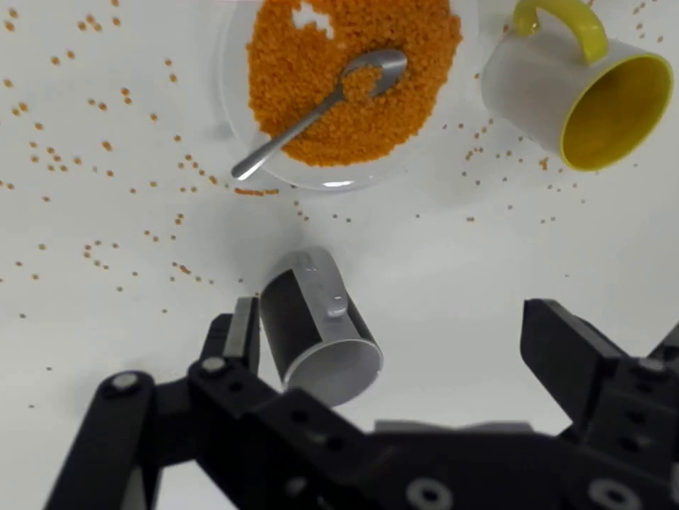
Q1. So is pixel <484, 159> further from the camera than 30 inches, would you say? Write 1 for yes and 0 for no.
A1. 0

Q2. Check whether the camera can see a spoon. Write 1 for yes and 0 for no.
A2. 1

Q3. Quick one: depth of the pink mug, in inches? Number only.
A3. Not found

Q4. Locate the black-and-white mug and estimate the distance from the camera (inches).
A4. <308, 319>, 15.3 inches

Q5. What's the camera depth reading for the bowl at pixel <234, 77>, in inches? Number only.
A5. 12.4

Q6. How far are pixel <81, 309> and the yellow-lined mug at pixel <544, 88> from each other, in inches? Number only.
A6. 15.3

